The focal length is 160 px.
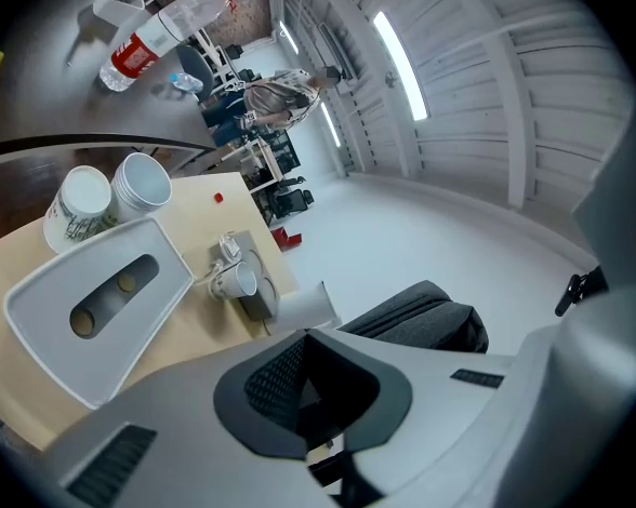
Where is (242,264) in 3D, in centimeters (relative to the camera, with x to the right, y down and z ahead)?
(-16.2, 2.4, 33.2)

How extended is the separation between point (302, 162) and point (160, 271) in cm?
507.2

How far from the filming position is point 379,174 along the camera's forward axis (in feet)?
10.504

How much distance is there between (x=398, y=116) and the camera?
6.015ft

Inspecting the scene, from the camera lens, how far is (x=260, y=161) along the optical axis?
3.564 m

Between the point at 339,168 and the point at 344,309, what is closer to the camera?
the point at 344,309

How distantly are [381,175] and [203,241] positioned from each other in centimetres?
356.2

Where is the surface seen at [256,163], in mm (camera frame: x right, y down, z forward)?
(-1521, -2270, 3577)

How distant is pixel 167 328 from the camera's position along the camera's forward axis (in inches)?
7.03

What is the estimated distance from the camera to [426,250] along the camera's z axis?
1218 mm

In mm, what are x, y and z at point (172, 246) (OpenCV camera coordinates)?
(-207, -7, 184)

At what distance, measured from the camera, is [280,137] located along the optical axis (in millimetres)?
3983

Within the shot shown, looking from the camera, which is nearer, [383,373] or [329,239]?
[383,373]

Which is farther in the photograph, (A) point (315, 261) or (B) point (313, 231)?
(B) point (313, 231)

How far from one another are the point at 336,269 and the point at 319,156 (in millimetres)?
4248

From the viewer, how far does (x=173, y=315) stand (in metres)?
0.199

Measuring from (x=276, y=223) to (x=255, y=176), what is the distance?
1.186 metres

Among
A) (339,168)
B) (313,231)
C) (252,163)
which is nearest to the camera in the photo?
(313,231)

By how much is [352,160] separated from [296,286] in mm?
4713

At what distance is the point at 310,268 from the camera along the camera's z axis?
155.9 cm

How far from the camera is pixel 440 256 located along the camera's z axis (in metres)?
1.103

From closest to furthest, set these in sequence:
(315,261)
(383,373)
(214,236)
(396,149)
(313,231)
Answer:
(383,373) < (214,236) < (315,261) < (313,231) < (396,149)

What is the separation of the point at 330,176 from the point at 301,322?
16.208ft
